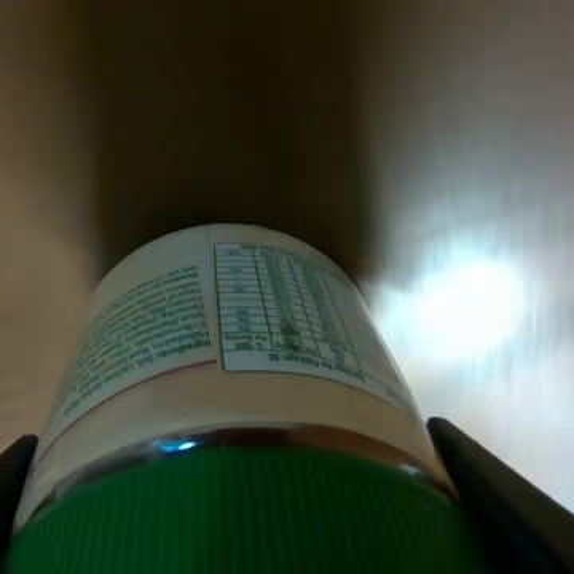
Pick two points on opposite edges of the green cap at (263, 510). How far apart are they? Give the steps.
Actual size ≈ 5.1 cm
Endpoints: (47, 510), (459, 510)
Size in pixels = 459 − 47 = 412 px
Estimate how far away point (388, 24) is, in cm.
9.0
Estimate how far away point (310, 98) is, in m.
0.098
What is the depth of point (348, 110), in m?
0.098
